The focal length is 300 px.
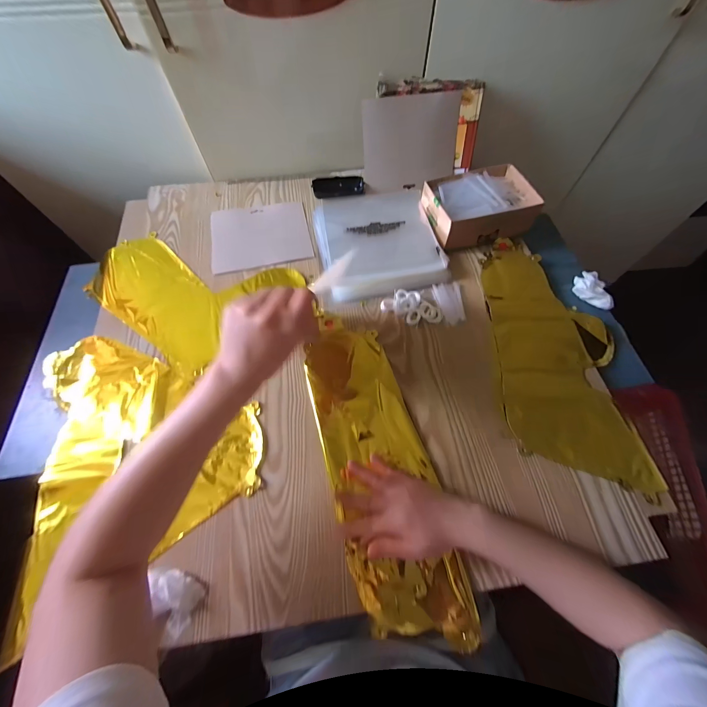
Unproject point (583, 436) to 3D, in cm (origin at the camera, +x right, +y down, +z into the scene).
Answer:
(32.9, 11.8, 42.7)

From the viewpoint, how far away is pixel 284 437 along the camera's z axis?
0.43 m

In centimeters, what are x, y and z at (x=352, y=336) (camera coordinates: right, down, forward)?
(-0.2, -2.8, 50.1)

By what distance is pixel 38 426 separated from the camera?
0.46 meters

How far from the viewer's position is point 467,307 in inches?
20.54

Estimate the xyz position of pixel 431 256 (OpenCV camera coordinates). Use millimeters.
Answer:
(140, -174, 536)

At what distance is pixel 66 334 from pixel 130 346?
7.00 inches

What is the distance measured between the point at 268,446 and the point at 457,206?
0.54 m

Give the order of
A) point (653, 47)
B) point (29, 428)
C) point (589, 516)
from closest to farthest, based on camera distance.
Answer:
point (589, 516), point (29, 428), point (653, 47)

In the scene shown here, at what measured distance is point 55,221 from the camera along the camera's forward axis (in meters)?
0.79

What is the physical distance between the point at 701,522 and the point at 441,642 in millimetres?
675

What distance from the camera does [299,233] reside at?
0.62m

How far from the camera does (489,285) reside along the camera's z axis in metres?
0.55

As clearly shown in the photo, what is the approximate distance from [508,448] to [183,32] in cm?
82.5

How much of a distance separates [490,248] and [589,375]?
28.7 centimetres

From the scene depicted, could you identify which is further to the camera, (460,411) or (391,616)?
(460,411)

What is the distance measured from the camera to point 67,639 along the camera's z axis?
0.698 ft

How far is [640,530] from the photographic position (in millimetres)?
377

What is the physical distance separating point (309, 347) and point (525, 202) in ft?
1.62

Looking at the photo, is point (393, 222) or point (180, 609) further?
point (393, 222)

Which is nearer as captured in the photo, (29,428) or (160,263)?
(29,428)

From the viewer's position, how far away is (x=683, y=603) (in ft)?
1.88

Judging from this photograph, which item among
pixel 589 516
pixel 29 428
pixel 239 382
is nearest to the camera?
pixel 239 382
